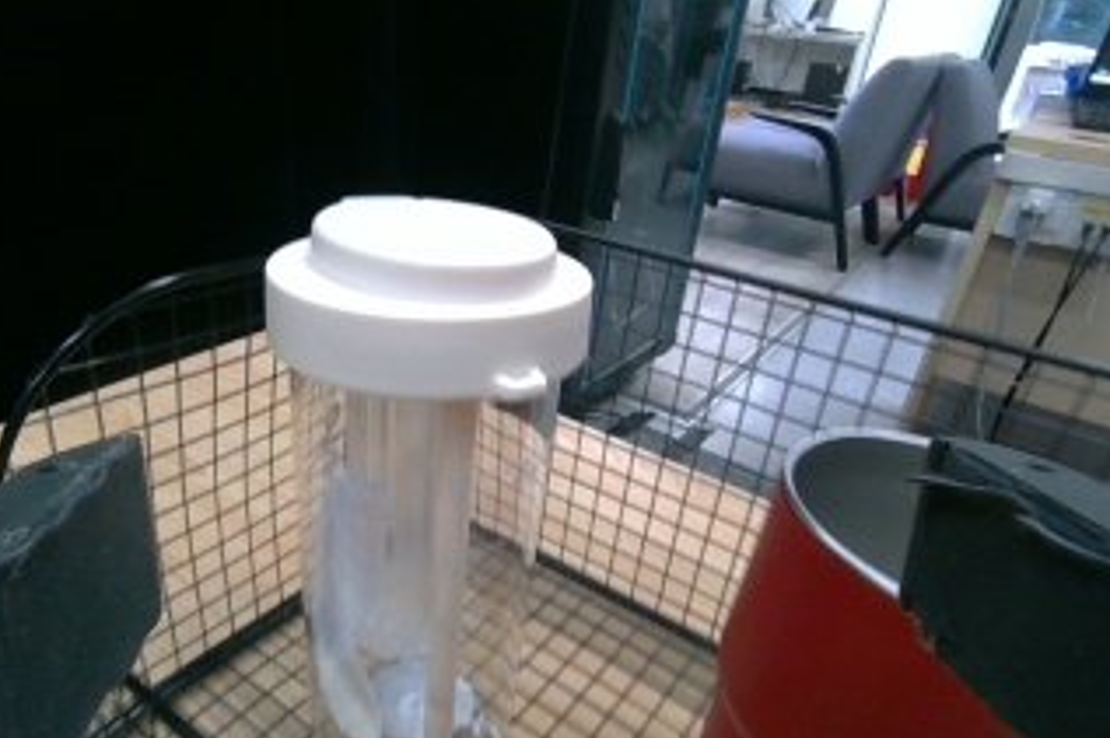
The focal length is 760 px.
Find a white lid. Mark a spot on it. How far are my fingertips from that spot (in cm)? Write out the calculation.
Where the fingertips would meet: pixel (524, 456), depth ≈ 11.2 cm
White lid: pixel (425, 299), depth ≈ 16.9 cm
Ahead = object depth - fingertip depth = 16.9 - 11.2 = 5.7 cm
Right of the fingertips ≈ -1.7 cm
Down from the fingertips ≈ -3.2 cm
Straight-line distance = sqrt(ahead^2 + right^2 + down^2) = sqrt(5.7^2 + (-1.7)^2 + (-3.2)^2) = 6.8 cm
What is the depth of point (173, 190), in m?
1.171
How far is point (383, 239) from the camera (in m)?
0.179
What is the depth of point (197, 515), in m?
0.385
